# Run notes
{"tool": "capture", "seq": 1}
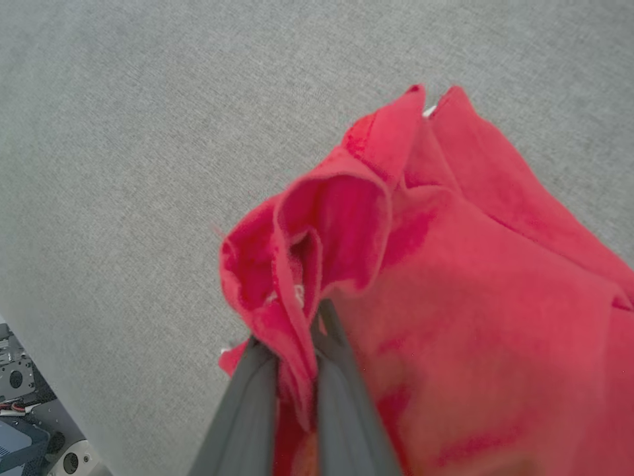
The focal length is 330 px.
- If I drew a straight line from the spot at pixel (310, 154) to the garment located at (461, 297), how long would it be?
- about 100 millimetres
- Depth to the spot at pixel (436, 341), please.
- about 143 millimetres
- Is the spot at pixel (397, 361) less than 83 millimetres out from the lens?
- no
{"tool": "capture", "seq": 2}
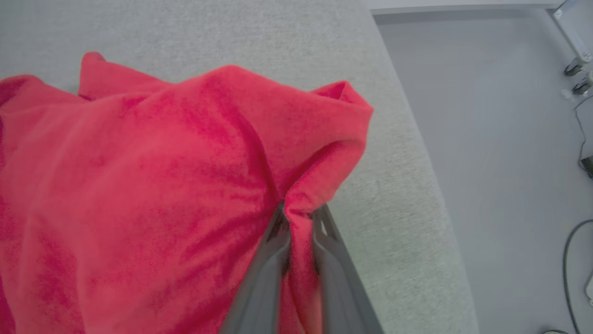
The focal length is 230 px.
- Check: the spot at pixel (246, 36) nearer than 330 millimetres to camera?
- yes
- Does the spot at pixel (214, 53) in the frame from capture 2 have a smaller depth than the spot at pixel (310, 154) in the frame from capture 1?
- no
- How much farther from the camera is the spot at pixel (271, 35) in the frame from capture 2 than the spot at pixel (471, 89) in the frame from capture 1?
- 48 millimetres
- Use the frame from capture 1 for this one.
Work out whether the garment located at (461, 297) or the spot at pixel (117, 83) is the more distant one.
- the spot at pixel (117, 83)
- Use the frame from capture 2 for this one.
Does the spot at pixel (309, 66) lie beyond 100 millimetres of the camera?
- yes
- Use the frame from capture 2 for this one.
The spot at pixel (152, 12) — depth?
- about 224 millimetres
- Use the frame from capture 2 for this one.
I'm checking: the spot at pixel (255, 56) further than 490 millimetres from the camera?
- no
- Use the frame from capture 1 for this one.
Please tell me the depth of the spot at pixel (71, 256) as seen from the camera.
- about 200 millimetres
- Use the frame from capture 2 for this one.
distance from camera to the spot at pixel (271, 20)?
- about 229 millimetres
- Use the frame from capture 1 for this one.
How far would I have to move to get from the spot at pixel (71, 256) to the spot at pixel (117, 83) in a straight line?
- about 120 millimetres
